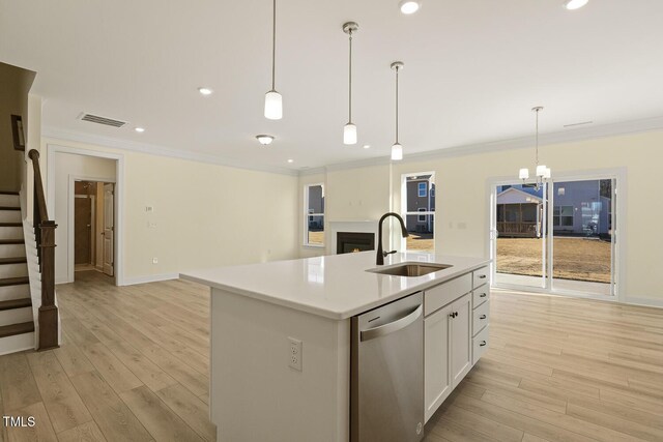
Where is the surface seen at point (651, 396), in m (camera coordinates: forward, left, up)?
(2.20, -2.27, -1.25)

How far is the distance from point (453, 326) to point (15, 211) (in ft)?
18.0

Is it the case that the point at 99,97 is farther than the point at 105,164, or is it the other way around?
the point at 105,164

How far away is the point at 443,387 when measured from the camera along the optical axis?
1931 millimetres

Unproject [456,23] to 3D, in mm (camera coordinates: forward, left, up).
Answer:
(2336, -942, 1492)

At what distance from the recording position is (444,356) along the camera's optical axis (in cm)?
194

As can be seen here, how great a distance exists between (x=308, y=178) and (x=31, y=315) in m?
6.64

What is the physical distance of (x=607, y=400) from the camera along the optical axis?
216cm

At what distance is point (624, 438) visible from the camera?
1771mm

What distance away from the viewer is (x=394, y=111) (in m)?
4.23

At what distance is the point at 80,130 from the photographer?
5.12 metres

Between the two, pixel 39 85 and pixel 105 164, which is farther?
pixel 105 164

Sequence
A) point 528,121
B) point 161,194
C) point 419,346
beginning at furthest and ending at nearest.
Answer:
point 161,194 → point 528,121 → point 419,346

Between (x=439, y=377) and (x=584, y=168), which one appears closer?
(x=439, y=377)

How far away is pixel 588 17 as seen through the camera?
2244mm

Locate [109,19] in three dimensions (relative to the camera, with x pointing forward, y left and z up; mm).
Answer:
(2309, 1657, 1506)

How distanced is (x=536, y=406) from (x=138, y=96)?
489 cm

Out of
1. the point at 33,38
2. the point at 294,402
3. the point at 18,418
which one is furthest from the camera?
the point at 33,38

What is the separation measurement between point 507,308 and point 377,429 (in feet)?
12.7

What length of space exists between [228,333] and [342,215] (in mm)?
6489

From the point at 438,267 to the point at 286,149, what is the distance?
15.9ft

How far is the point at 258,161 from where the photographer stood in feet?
25.6

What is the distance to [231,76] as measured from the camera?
3191 mm
